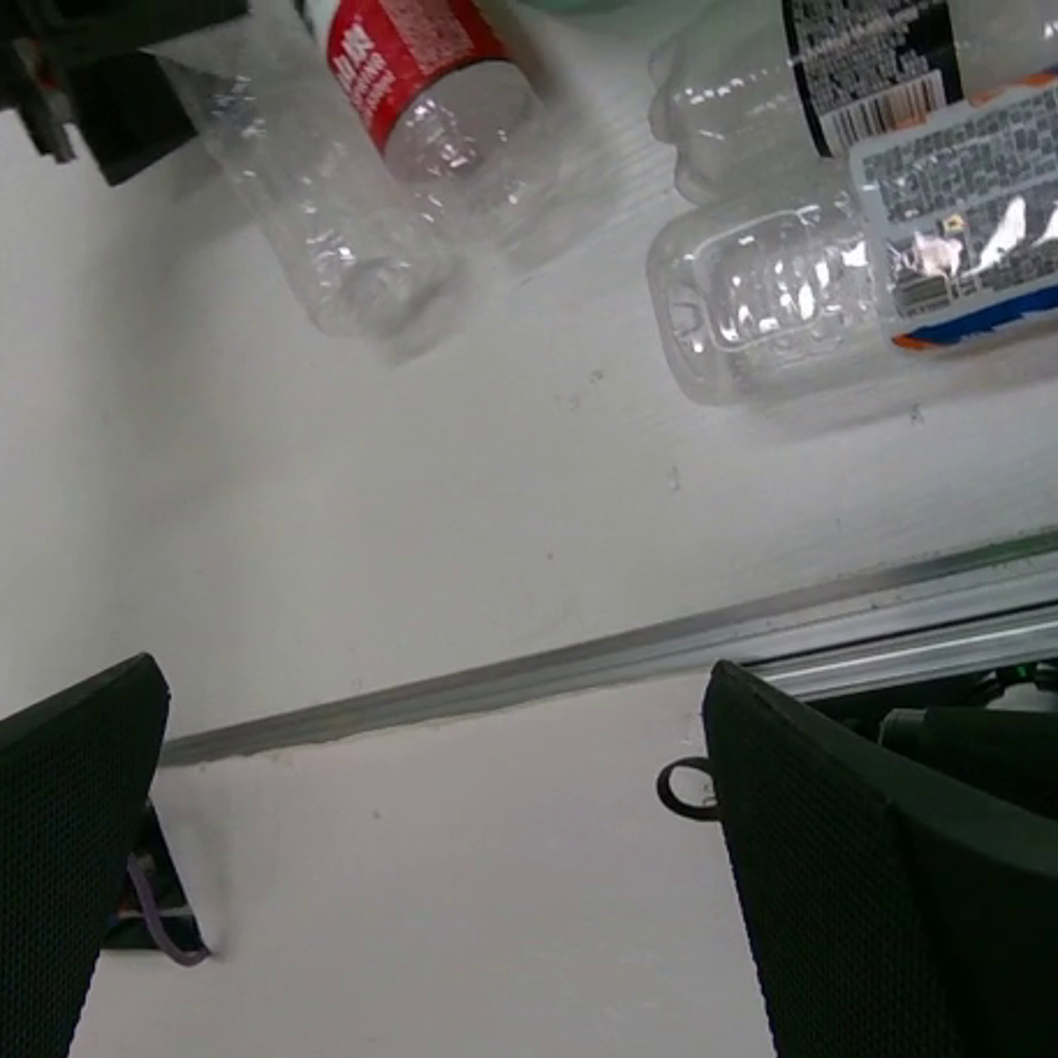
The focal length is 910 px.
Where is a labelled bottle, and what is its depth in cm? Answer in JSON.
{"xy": [1049, 197], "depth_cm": 22.8}
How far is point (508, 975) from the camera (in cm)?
46.3
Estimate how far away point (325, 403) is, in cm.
45.3
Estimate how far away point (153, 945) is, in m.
0.63
